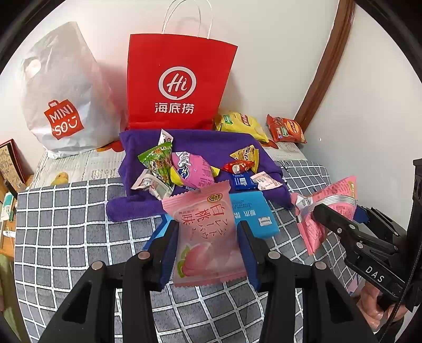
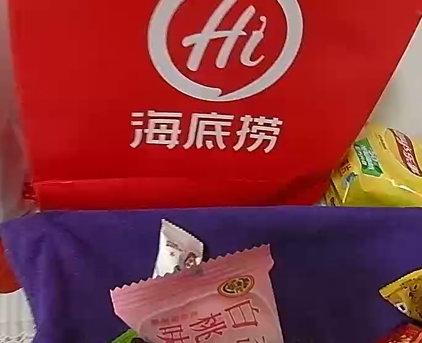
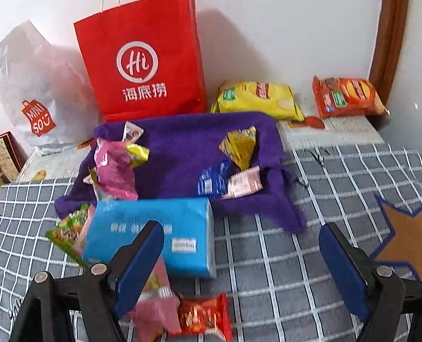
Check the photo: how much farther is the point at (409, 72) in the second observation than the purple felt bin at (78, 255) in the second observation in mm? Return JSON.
{"result_mm": 178}
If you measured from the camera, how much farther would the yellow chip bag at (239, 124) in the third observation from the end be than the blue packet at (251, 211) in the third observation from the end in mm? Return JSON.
{"result_mm": 224}
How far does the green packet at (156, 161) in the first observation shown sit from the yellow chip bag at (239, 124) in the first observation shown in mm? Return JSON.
{"result_mm": 317}
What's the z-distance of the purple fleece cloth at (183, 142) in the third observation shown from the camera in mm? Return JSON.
{"result_mm": 423}
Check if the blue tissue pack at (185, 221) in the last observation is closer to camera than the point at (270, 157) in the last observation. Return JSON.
{"result": true}
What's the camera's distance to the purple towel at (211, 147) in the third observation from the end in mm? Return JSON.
{"result_mm": 422}
